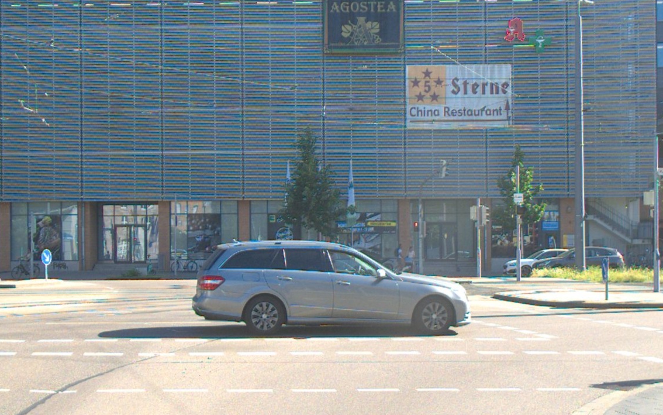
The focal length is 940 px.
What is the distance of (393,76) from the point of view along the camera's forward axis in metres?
63.5

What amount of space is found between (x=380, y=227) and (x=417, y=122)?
7046 millimetres

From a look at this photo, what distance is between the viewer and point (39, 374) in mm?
10773

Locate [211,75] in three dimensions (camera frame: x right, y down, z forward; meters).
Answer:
(-7.99, -8.36, 62.78)

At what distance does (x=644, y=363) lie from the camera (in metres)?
12.7

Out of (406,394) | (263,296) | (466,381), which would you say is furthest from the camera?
(263,296)

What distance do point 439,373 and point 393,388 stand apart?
56.8 inches

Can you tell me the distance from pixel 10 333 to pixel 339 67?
161 feet

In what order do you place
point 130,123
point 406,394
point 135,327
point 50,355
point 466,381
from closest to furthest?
point 406,394 < point 466,381 < point 50,355 < point 135,327 < point 130,123

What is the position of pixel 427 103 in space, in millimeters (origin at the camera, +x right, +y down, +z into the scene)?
(6354, -6508, 62946)

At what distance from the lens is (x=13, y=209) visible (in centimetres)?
6278

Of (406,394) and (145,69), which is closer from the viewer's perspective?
(406,394)

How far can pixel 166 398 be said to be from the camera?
30.4ft

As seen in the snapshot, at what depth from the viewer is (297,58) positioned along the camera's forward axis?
62940 millimetres

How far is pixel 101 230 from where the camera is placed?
64836mm

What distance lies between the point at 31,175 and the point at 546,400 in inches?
2251

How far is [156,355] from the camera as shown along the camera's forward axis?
1277cm

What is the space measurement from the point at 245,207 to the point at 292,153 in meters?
4.62

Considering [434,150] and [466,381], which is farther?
[434,150]

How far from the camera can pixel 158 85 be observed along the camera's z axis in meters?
63.0

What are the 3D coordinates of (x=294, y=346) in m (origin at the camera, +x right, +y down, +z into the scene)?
(-0.55, 1.96, 13.95)

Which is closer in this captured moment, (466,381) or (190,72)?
(466,381)

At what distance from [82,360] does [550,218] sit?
179ft
